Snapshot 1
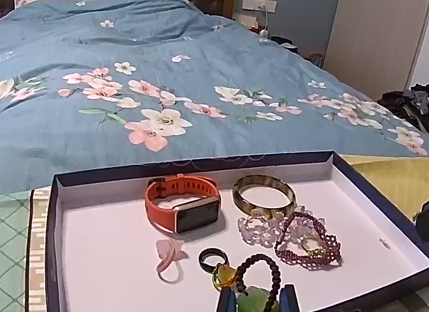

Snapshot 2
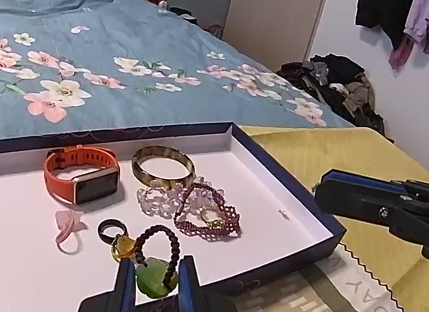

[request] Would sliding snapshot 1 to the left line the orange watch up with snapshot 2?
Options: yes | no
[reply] yes
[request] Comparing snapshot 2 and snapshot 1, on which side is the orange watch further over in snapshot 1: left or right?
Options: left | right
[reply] right
